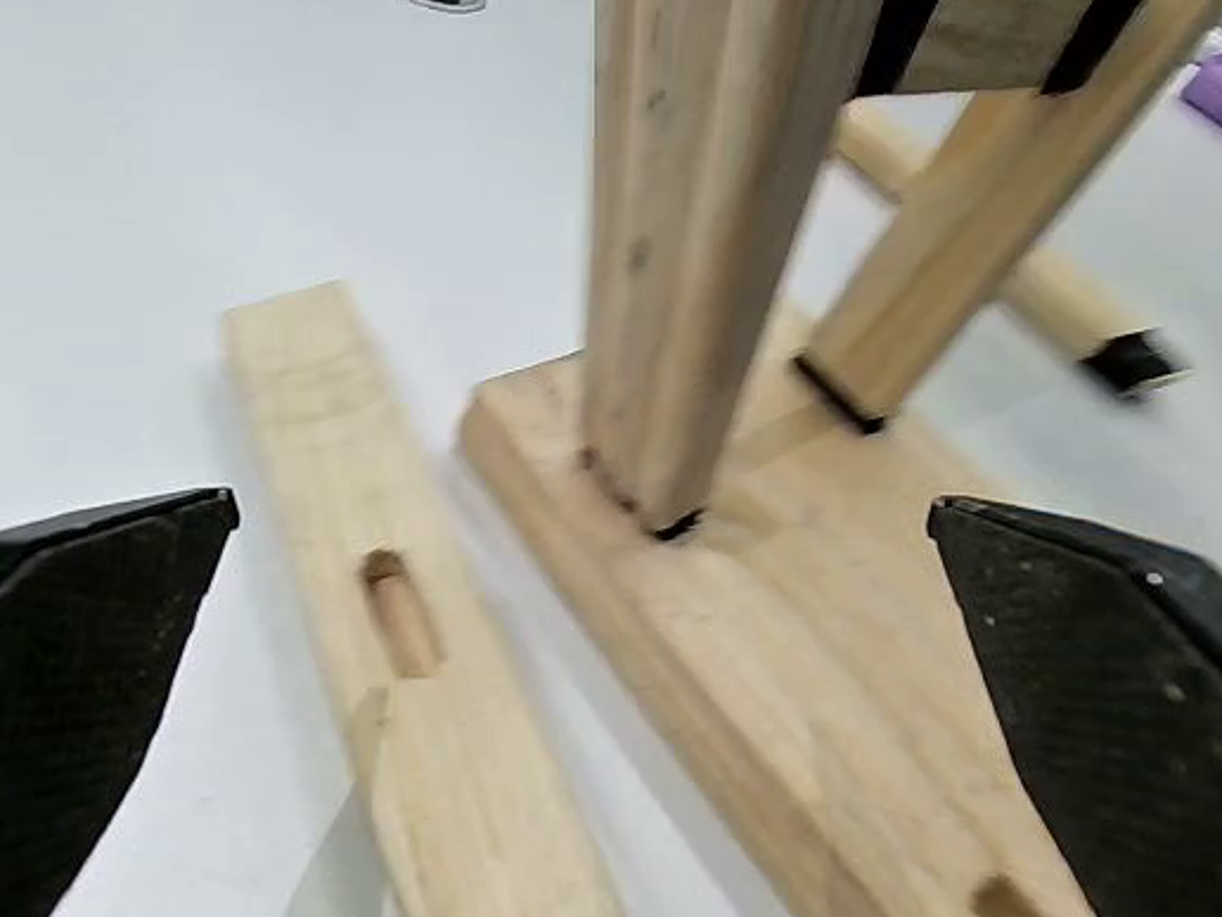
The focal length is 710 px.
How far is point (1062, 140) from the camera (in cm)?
17.1
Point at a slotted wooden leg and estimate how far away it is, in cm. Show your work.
Pixel: (375, 678)
Opposite edges: (335, 710), (497, 638)
Apparent size = sqrt((497 - 335)**2 + (710 - 638)**2) = 177 px
Actual size ~ 3.4 cm
Distance = focal length * actual size / apparent size = 710 * 3.4 / 177 = 13.6 cm
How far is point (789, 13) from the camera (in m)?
0.08
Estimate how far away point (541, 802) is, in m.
0.14
